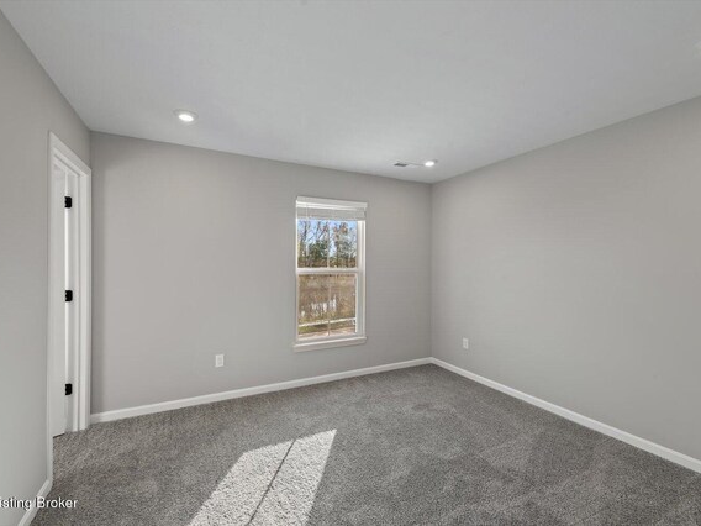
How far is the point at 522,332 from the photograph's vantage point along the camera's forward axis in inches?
139

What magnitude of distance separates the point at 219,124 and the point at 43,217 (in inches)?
54.5

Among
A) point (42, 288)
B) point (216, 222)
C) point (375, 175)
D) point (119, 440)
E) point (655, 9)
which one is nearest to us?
point (655, 9)

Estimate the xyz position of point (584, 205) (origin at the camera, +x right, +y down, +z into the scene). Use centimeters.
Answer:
(200, -49, 301)

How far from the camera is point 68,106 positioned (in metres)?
2.33

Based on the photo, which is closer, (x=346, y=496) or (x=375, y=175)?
(x=346, y=496)

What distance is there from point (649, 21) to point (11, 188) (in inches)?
123

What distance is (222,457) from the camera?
236 centimetres

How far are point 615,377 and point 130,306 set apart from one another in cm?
411

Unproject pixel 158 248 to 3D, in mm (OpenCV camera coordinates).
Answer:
(-1777, -132, 3072)

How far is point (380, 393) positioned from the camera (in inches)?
142

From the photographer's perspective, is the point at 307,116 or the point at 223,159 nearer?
the point at 307,116

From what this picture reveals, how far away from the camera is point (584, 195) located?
3012mm

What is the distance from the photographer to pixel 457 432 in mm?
2801

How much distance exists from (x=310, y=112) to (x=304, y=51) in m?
0.73

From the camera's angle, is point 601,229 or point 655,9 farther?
point 601,229

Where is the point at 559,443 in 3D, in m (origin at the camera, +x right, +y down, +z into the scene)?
(1.58, 1.37, 2.66)

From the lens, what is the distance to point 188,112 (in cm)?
250

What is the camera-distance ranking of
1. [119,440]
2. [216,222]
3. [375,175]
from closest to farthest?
[119,440], [216,222], [375,175]

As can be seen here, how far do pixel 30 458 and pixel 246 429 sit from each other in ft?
4.50

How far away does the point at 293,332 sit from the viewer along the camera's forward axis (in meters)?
3.74

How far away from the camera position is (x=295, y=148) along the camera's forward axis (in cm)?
330

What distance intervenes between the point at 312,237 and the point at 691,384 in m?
3.35
